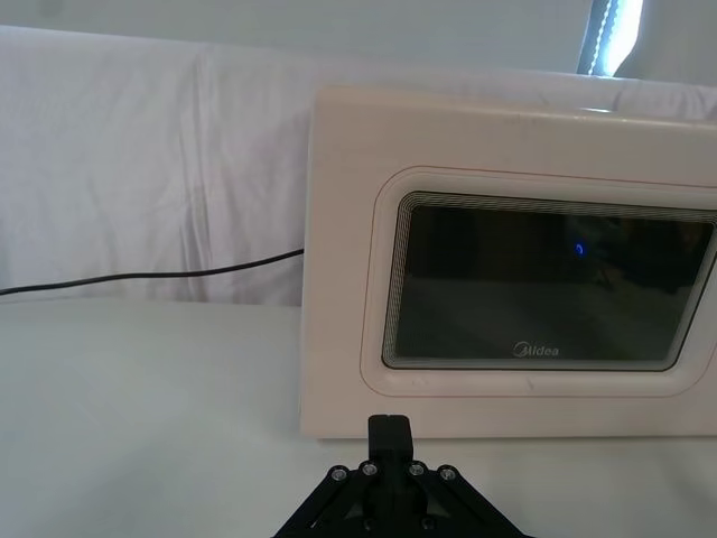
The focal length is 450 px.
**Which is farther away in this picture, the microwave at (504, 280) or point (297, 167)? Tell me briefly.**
That would be point (297, 167).

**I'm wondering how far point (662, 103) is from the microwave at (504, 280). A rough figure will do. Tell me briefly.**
Looks like 46cm.

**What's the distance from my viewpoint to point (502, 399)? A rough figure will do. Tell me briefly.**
Estimated at 32cm.

